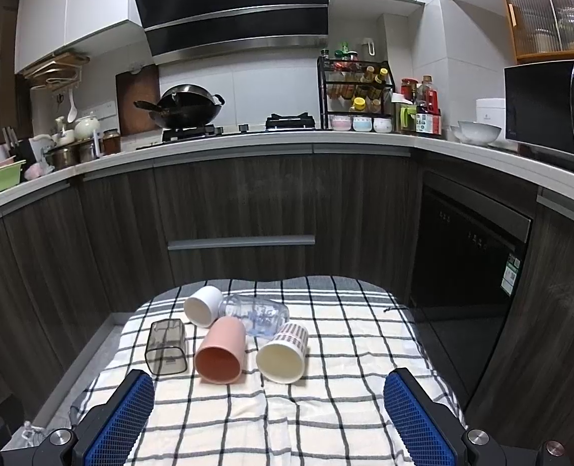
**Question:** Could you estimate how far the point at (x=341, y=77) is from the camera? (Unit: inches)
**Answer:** Roughly 53.0 inches.

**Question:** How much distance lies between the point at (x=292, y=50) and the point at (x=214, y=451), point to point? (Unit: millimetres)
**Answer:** Roughly 1703 millimetres.

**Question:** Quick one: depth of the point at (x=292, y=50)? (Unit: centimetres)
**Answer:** Its depth is about 145.5 centimetres.

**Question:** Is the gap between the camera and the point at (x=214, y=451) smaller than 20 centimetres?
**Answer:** No

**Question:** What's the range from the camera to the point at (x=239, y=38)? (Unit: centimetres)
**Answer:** Its depth is about 132.8 centimetres.

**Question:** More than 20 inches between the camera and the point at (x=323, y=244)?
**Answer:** Yes

